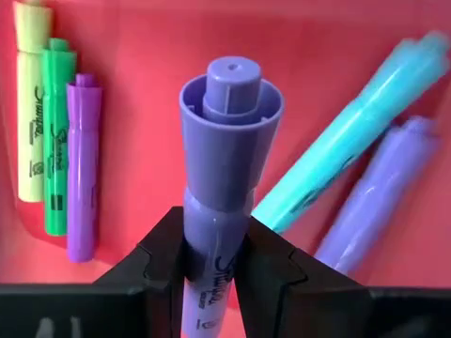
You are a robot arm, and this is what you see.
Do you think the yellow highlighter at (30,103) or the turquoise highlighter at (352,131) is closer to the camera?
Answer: The turquoise highlighter.
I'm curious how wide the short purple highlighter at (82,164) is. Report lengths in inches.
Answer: Roughly 0.7 inches.
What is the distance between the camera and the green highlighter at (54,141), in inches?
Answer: Roughly 7.1 inches.
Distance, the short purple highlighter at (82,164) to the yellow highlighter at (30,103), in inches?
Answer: Roughly 1.8 inches.
